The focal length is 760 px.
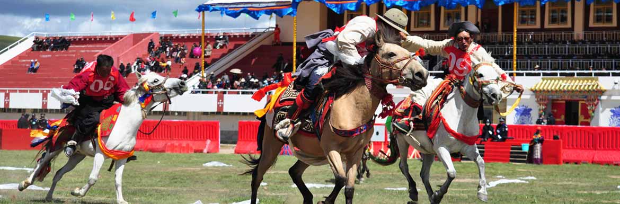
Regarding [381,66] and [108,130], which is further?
[108,130]

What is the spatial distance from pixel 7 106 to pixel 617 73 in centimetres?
3161

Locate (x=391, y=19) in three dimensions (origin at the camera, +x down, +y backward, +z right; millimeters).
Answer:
(-1013, -9422, 1010)

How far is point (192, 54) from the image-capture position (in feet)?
156

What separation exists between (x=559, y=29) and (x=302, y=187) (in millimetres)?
34490

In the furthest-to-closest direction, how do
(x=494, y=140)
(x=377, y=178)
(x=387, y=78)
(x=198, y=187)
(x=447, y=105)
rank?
(x=494, y=140)
(x=377, y=178)
(x=198, y=187)
(x=447, y=105)
(x=387, y=78)

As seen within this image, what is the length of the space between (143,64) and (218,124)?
61.9 feet

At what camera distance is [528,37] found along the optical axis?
40094 millimetres

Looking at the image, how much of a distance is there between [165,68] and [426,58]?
51.8 ft

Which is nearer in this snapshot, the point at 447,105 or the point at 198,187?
the point at 447,105

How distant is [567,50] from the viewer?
38281mm

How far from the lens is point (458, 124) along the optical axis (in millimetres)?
10828

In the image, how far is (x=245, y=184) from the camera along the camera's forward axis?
1582cm

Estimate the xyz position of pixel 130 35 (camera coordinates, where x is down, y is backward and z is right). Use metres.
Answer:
(-4.72, -54.47, -12.83)

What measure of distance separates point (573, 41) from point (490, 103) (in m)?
30.0

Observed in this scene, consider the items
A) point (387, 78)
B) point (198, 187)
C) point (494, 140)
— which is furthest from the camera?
point (494, 140)

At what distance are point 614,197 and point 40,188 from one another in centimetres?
1017

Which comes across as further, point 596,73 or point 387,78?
point 596,73

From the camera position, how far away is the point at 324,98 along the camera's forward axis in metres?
9.50

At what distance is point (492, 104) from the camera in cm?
1046

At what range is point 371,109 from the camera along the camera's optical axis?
9.16 meters

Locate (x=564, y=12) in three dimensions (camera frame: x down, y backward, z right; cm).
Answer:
(-491, -4191, 1397)

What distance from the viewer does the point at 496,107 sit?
37.5 ft
